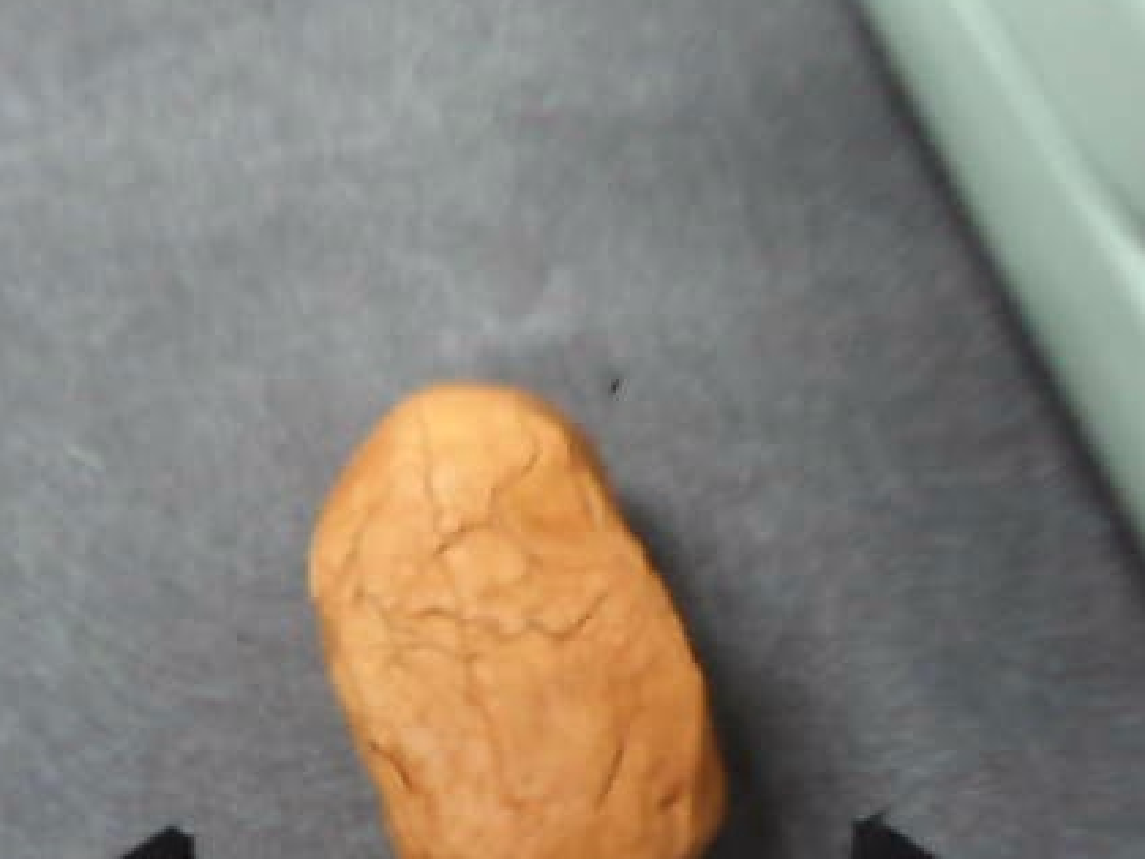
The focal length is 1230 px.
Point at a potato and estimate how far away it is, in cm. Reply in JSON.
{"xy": [519, 685], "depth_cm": 15.9}
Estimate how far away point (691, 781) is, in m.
0.158
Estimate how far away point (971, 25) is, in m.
0.196
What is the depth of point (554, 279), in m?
0.239
